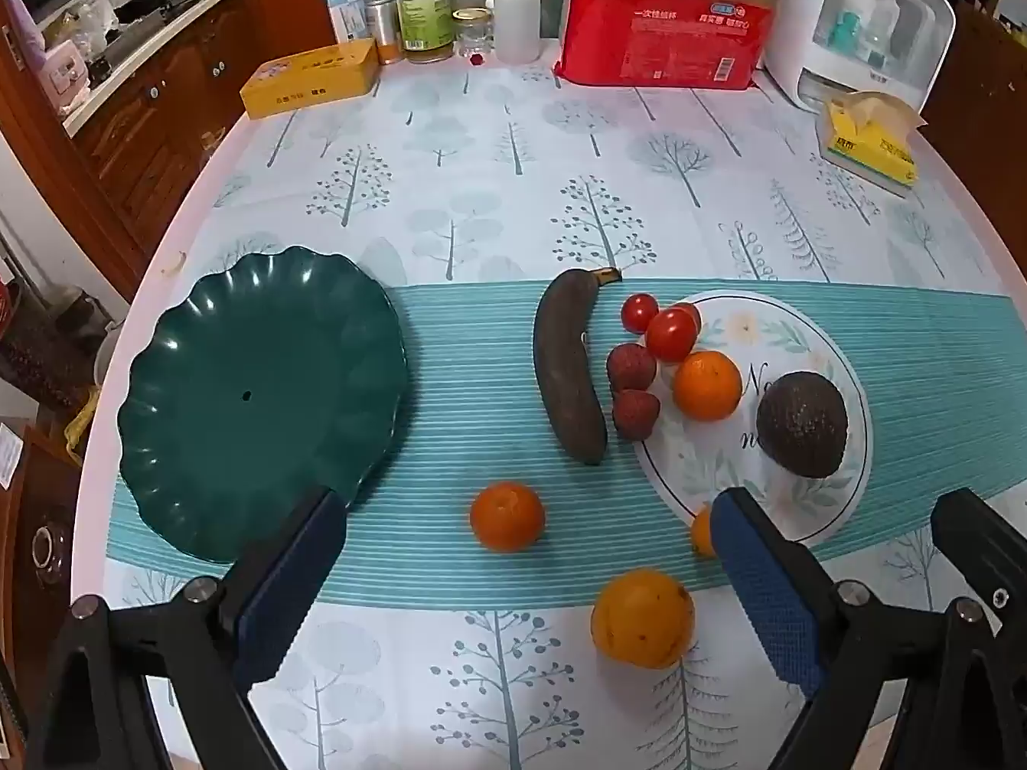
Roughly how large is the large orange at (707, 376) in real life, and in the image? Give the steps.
True size ≈ 4.4 cm
Edge pixels: (707, 350), (707, 421)
Size in the image = 421 − 350 = 71 px
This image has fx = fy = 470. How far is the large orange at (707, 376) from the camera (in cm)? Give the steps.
Distance = focal length × true size / size in the image = 470 × 4.4 / 71 = 29.1 cm
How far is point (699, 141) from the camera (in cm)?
45.5
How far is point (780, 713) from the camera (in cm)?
19.4
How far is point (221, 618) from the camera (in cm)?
6.1
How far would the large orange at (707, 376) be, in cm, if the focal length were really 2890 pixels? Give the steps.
Distance = focal length × true size / size in the image = 2890 × 4.4 / 71 = 179.1 cm
